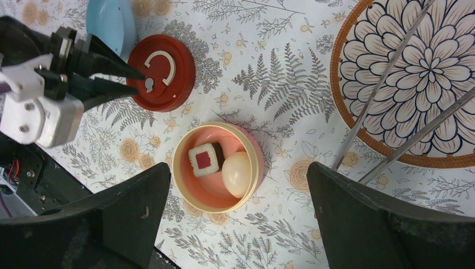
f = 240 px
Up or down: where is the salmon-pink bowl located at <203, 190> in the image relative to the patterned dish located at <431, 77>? down
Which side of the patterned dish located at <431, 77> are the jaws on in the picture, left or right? left
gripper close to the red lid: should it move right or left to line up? left
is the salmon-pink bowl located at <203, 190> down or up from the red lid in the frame down
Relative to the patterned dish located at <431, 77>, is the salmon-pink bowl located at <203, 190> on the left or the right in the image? left
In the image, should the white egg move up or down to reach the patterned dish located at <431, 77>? up
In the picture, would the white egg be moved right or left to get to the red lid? left
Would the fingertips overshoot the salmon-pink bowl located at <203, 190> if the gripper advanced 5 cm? no
